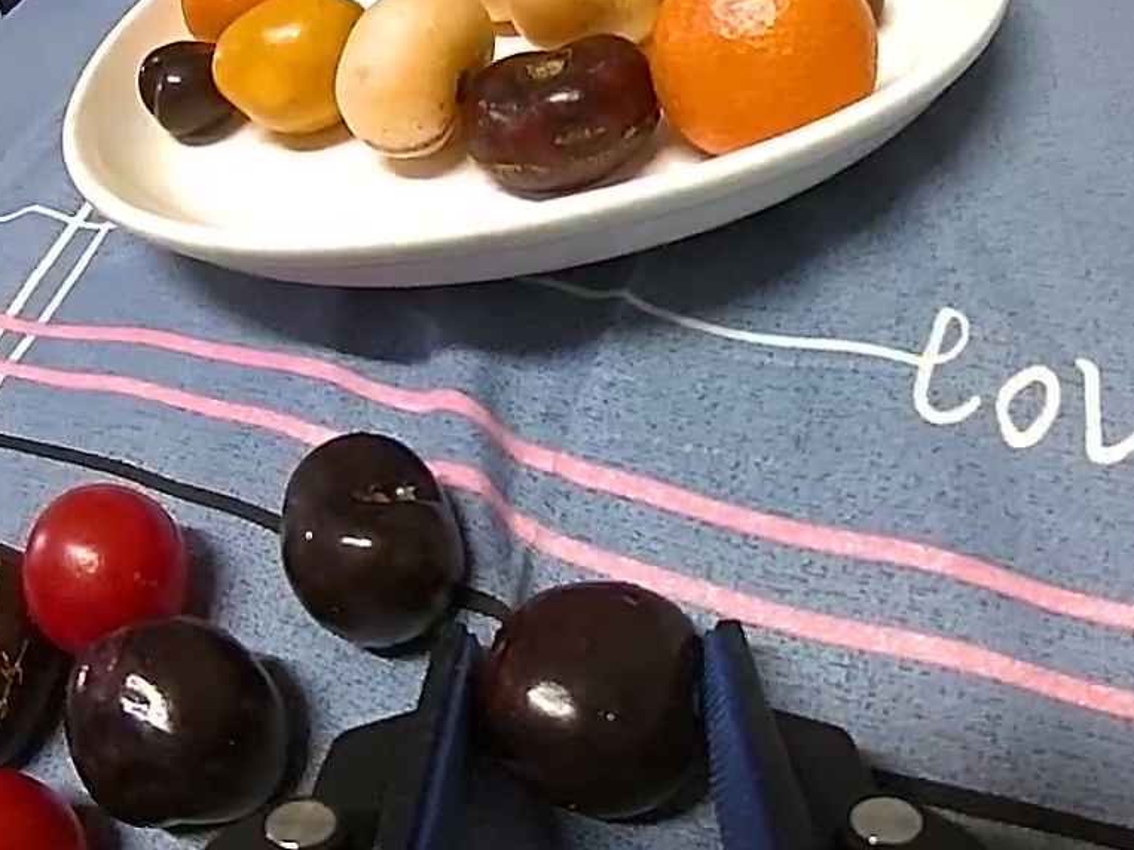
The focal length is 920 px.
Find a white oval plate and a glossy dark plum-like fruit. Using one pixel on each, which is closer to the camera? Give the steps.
White oval plate: at (250, 202), depth ~ 20.6 cm
Glossy dark plum-like fruit: at (589, 685), depth ~ 10.7 cm
Compare the depths: 10.7 < 20.6
Closer: glossy dark plum-like fruit
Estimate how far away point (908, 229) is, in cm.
17.0
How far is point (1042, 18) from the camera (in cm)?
20.5
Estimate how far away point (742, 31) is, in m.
0.16
